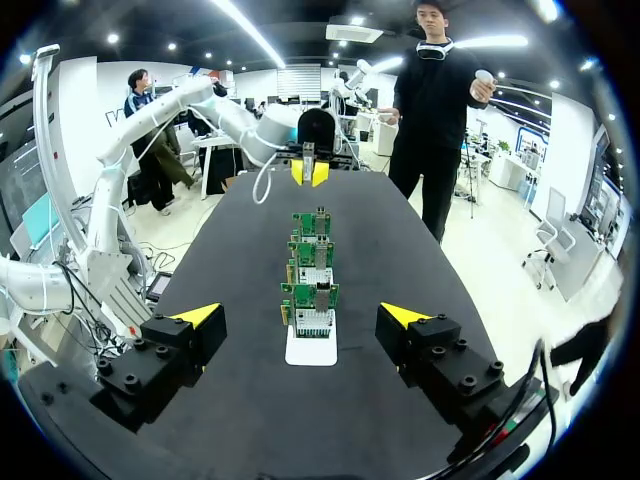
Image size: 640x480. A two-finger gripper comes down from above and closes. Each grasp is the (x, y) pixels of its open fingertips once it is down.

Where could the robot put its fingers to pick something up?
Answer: [[278, 297], [342, 300]]

